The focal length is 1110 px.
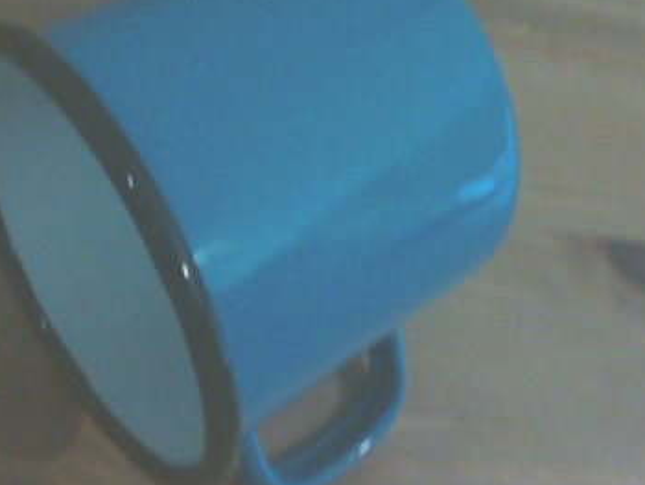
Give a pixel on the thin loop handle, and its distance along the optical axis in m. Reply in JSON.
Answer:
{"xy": [332, 425], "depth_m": 0.262}

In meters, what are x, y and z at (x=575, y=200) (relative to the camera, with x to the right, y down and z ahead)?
(0.067, -0.011, 0.300)

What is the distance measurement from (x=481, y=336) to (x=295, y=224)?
0.375 ft

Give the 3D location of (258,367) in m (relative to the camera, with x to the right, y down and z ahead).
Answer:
(-0.010, 0.021, 0.185)

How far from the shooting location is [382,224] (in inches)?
7.39

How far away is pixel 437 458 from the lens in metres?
0.269

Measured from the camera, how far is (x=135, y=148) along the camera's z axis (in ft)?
0.557

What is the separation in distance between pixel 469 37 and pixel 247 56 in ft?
0.137

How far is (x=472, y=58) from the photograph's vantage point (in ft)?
0.645

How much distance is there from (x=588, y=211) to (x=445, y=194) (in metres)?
0.116

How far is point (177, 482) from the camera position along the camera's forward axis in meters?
0.213

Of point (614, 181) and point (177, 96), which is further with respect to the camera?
point (614, 181)

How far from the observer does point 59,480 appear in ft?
0.782

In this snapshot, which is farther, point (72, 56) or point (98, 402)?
point (98, 402)

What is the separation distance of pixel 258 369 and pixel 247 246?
0.023 metres

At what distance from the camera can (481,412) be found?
0.276 metres

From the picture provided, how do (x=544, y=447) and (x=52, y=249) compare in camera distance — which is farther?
(x=544, y=447)

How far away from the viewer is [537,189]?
296 millimetres
